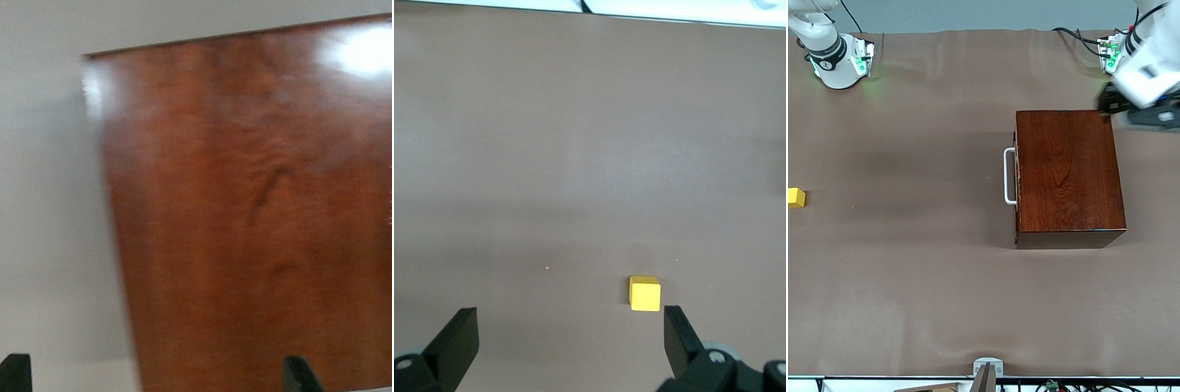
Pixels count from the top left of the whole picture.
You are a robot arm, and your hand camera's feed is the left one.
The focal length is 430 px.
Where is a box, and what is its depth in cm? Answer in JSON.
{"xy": [252, 211], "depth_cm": 38.1}
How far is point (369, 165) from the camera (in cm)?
36.8
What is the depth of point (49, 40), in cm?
56.0
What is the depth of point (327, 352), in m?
0.41
